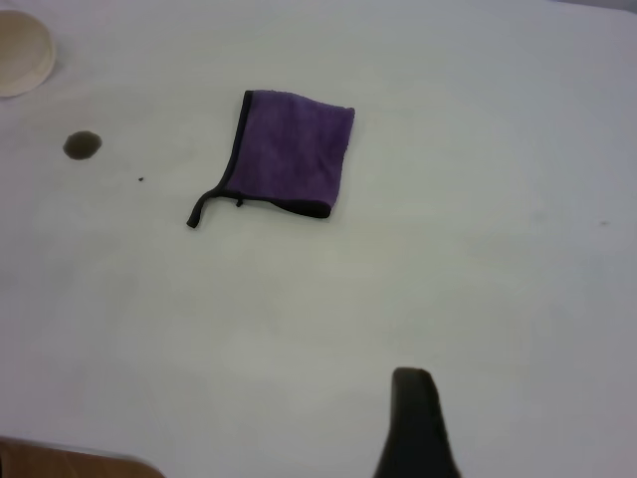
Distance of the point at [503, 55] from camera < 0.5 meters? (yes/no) no
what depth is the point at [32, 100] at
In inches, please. 24.2
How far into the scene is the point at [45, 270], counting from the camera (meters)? 0.518
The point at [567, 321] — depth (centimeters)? 50.7
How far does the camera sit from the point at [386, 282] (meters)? 0.520
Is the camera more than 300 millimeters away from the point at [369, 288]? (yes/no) yes
